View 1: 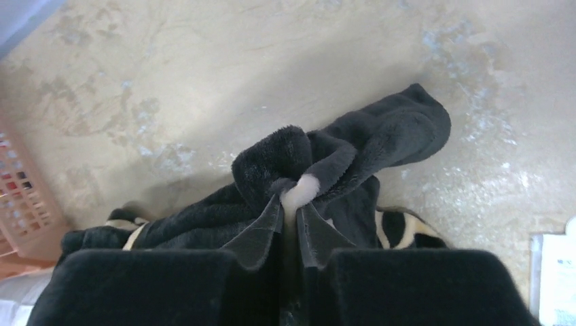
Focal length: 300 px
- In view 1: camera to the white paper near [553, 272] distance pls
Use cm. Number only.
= 31.0
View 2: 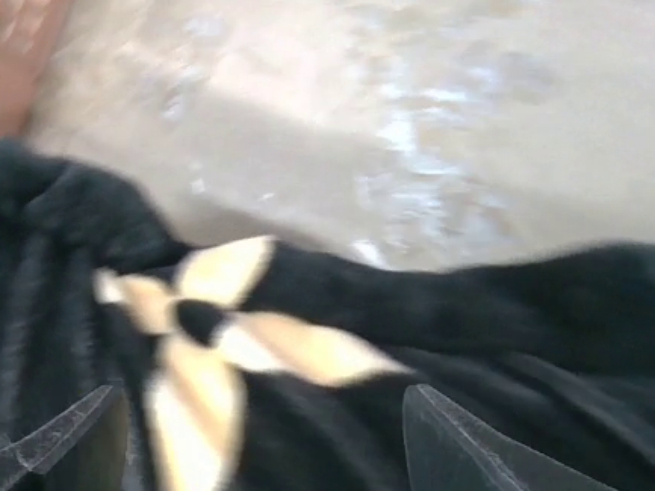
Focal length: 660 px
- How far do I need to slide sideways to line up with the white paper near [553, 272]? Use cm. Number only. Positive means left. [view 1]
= -27.9
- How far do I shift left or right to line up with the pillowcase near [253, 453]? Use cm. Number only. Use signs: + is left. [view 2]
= +0.4
